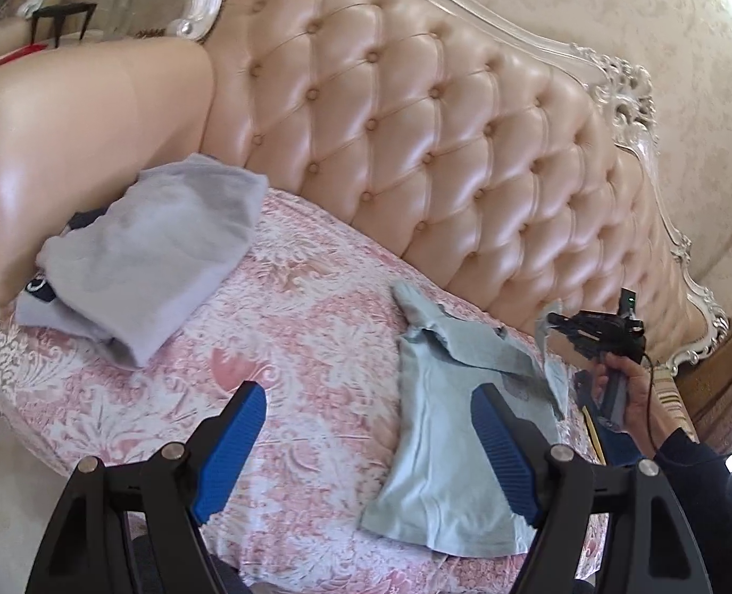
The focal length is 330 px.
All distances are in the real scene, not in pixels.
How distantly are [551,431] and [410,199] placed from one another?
52.5 centimetres

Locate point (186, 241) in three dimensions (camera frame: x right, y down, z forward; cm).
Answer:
(-22.1, -7.0, 35.8)

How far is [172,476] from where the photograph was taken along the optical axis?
0.200 feet

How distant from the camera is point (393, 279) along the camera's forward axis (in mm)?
577

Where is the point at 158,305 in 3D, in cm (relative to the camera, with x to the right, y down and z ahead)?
(-19.9, 0.7, 26.9)

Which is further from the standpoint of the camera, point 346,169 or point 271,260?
point 346,169

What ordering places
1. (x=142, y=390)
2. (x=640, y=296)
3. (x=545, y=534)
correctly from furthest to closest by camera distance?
(x=640, y=296), (x=142, y=390), (x=545, y=534)

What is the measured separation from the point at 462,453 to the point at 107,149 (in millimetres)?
619

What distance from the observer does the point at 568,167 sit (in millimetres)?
581

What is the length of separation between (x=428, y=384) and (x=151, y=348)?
13.55 inches

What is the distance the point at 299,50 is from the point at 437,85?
0.912 feet

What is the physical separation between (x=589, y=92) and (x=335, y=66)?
0.660 meters

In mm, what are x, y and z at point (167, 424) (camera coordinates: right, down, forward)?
(-167, 106, 223)

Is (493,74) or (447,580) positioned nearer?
(447,580)

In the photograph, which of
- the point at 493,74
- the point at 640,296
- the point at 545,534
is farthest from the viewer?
the point at 640,296

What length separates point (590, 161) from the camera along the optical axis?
57.5cm

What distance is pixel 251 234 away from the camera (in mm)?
405

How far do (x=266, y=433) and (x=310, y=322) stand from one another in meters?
0.157

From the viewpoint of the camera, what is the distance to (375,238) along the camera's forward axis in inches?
27.76

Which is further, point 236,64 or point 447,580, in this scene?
point 236,64

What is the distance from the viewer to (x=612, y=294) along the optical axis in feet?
2.534

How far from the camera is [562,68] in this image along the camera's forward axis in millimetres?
573

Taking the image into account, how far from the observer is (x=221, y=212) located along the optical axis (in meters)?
0.405
